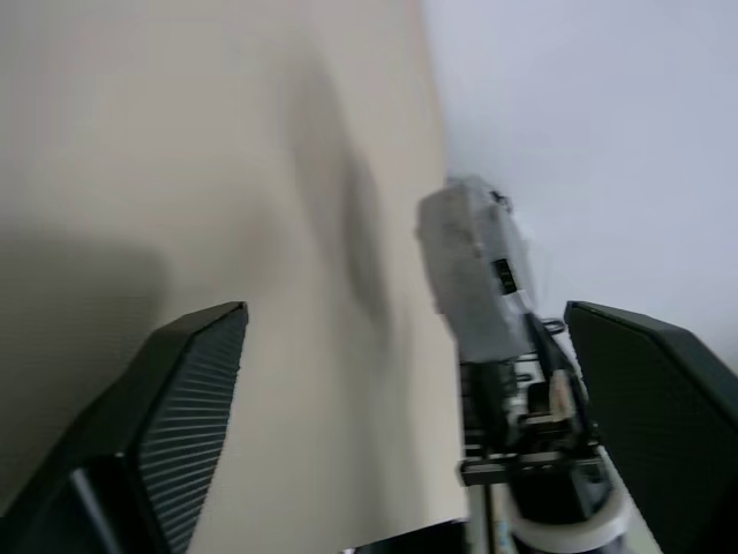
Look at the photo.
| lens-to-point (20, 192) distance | 73 mm. |
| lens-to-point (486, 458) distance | 231 mm. |
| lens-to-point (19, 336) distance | 69 mm. |
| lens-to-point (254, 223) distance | 137 mm. |
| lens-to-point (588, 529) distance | 217 mm. |
